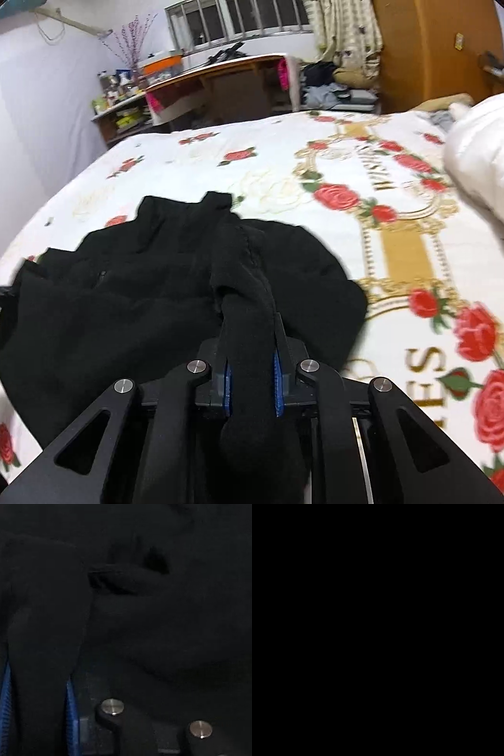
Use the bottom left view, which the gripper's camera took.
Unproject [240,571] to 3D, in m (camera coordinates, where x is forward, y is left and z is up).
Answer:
(0.210, -0.090, 0.039)

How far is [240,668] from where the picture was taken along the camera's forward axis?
0.18 metres

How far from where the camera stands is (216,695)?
0.602 feet

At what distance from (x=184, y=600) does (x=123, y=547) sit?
9.0 centimetres

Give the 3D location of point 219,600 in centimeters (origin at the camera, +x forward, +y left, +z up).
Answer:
(19.0, -6.4, 1.7)

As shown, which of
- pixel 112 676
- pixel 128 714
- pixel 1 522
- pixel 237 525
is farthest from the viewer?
pixel 237 525

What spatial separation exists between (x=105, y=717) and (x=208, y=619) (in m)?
0.12

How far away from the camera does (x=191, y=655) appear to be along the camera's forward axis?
17.8 centimetres

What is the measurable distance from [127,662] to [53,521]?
5.42 inches

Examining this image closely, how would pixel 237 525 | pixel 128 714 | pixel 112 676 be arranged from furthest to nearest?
pixel 237 525 > pixel 112 676 > pixel 128 714

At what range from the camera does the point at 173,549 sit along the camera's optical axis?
0.23m

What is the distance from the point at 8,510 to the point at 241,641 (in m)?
0.21

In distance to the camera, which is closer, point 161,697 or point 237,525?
point 161,697

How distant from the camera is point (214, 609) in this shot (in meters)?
0.19

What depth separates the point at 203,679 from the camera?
0.18 m

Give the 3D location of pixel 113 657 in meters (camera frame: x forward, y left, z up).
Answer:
(0.172, 0.007, -0.016)

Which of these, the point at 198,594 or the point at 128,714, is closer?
the point at 128,714

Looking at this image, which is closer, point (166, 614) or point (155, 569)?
point (166, 614)

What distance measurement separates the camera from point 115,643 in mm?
174

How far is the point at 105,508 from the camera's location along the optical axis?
257 millimetres

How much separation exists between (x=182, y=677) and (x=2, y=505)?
204mm

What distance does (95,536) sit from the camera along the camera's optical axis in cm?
23.6

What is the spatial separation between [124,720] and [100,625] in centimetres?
9.8
